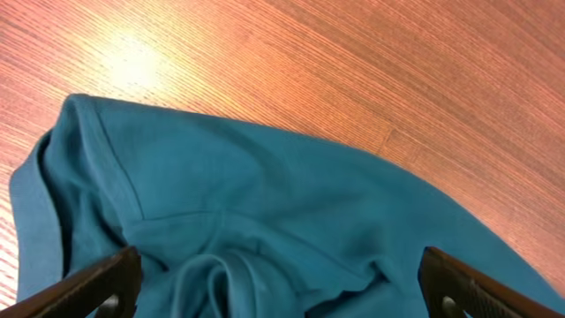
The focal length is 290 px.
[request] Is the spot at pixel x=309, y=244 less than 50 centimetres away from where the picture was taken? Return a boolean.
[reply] True
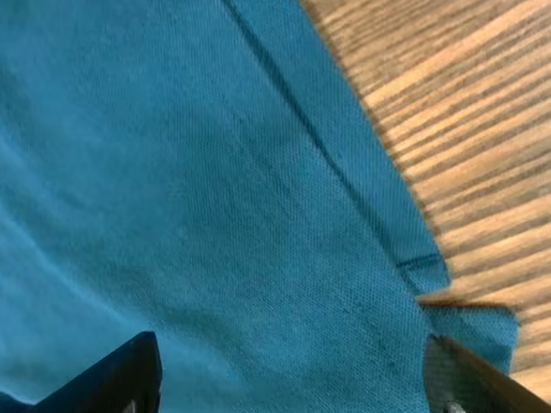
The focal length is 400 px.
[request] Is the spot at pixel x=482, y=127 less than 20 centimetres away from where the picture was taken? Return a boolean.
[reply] True
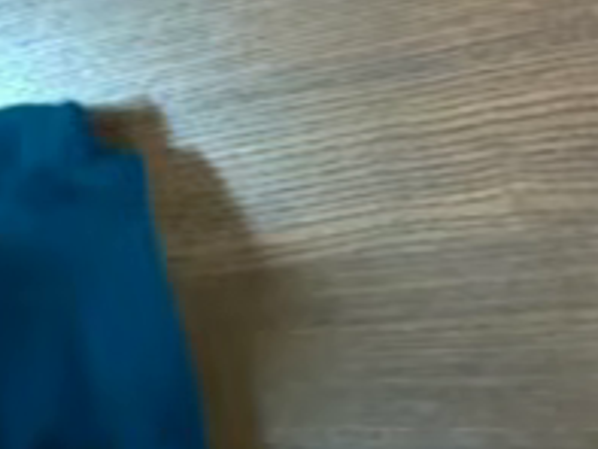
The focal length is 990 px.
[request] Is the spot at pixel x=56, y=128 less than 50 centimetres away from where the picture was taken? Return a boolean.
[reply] True
